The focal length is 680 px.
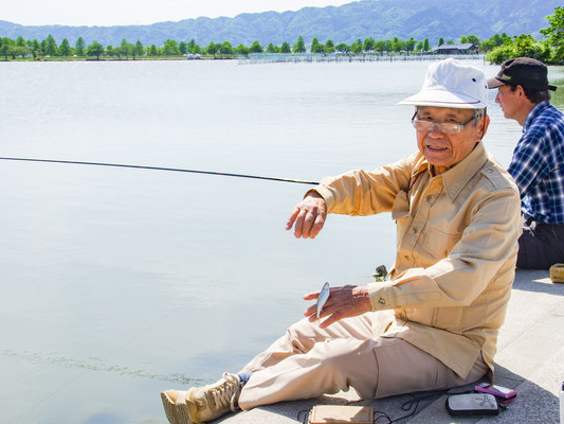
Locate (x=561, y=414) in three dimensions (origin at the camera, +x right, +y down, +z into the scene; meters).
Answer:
(0.99, 0.72, 2.39)

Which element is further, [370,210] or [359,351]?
[370,210]

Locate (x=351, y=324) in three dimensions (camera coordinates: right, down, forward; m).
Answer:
(0.35, 0.57, 3.41)

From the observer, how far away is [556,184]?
4866mm

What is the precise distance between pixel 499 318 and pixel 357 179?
3.19ft

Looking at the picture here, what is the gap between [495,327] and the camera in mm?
3052

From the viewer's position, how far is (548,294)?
459 centimetres

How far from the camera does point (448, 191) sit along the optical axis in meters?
3.04

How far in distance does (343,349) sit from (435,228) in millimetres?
686

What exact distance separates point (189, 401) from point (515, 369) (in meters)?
1.64

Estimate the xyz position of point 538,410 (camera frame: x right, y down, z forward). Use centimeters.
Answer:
(111, 86, 293)

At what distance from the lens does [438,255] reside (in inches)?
121

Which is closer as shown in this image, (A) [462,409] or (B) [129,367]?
(A) [462,409]

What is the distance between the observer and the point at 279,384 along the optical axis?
307cm

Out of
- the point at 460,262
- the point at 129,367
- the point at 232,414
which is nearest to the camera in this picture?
the point at 460,262

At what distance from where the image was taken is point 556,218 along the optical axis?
495 centimetres

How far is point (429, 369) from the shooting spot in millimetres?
3043

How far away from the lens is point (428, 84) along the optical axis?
3049 mm

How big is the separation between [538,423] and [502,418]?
0.47 feet

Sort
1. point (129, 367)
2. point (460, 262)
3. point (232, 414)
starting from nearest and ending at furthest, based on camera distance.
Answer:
point (460, 262)
point (232, 414)
point (129, 367)

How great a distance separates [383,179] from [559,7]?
263ft

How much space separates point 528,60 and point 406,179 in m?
2.00

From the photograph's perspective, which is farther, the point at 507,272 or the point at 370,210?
the point at 370,210
